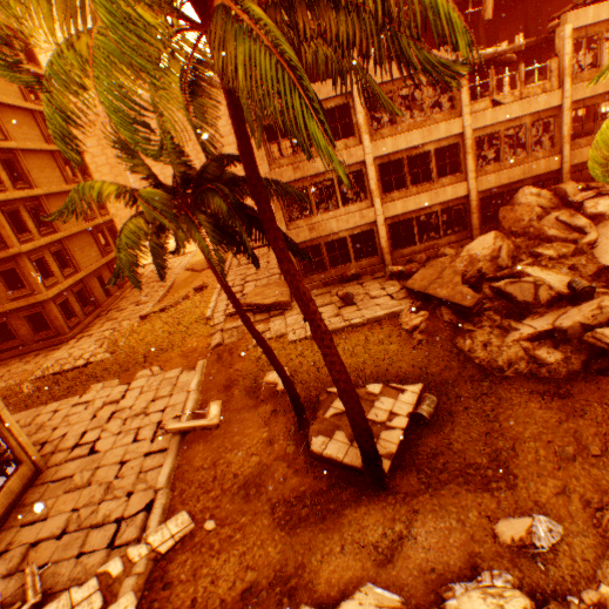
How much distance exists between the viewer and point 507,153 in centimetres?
2512

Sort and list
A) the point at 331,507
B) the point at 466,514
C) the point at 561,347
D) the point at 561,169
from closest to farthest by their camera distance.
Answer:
the point at 466,514 < the point at 331,507 < the point at 561,347 < the point at 561,169

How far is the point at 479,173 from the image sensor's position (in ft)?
63.4

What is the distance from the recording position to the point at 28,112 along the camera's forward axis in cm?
2925

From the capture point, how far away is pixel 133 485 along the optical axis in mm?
11396

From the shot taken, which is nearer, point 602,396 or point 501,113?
point 602,396

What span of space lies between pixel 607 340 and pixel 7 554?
17008mm

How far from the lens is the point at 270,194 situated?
9.76 metres

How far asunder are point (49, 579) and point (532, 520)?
11.0 meters

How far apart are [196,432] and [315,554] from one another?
6.86m

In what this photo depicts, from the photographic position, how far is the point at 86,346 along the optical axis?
2344 centimetres

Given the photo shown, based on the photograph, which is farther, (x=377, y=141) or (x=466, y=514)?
(x=377, y=141)

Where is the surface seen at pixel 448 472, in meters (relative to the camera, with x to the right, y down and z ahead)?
(3.43, 3.99, 8.71)

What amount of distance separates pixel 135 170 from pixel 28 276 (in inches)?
841

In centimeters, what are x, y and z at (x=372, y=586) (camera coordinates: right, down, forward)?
(126, 519, 673)

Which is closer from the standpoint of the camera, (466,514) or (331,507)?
(466,514)

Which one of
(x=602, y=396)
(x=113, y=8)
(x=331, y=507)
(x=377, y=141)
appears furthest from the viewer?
(x=377, y=141)

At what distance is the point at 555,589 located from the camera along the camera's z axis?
5.87 meters

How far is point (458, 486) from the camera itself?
8249 millimetres

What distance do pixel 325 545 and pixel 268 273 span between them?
19.8m

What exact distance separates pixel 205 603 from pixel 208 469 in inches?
154

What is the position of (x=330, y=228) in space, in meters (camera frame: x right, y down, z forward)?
(1.36, -3.92, 19.52)

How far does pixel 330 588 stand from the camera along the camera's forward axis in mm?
6922
